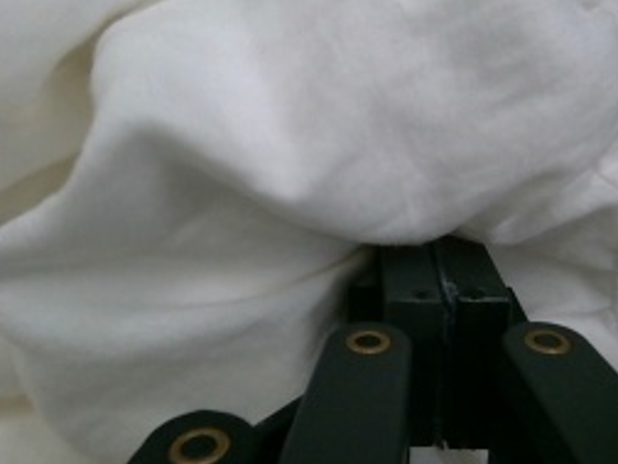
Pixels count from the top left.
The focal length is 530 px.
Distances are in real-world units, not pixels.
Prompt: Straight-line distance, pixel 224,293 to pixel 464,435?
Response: Just about 6.3 centimeters.

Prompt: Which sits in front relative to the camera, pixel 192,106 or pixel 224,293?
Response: pixel 192,106

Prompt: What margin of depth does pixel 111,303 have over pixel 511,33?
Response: Looks like 2.3 centimeters.

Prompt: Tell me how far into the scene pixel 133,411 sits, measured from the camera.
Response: Estimated at 13.4 centimeters.

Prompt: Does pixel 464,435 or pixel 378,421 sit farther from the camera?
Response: Pixel 464,435.

